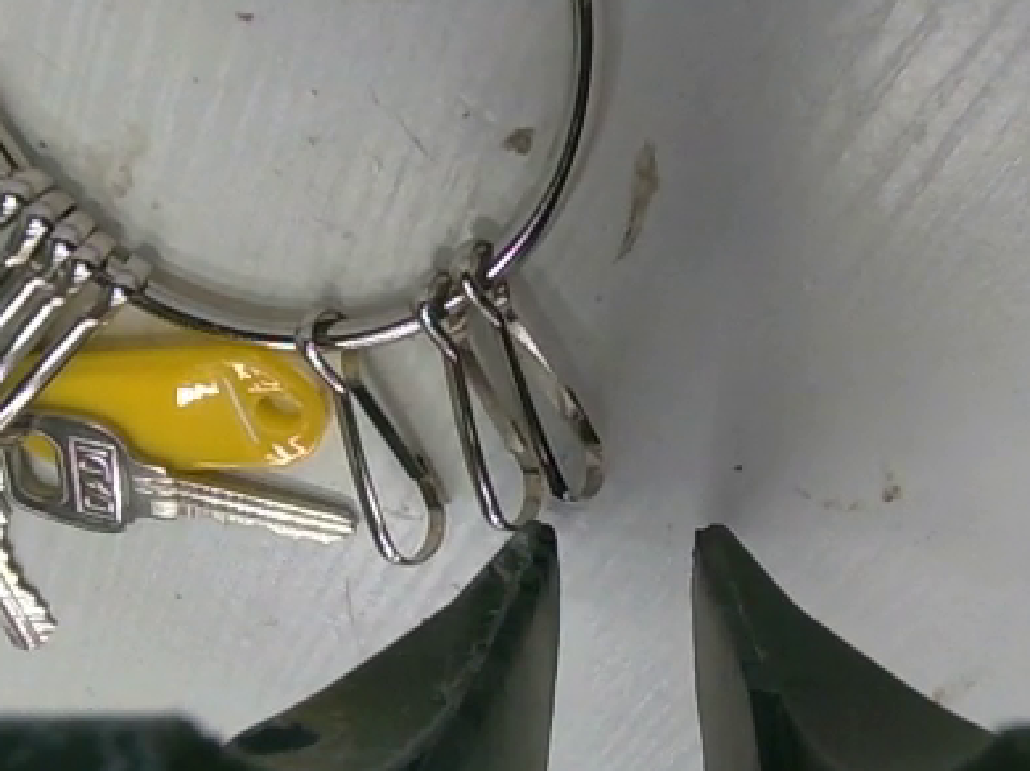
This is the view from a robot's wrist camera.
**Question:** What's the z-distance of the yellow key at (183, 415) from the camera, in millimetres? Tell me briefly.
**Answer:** Seen from the camera, the yellow key at (183, 415) lies at a depth of 147 mm.

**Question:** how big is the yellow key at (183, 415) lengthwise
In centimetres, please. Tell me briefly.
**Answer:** In real life, the yellow key at (183, 415) is about 4.3 cm long.

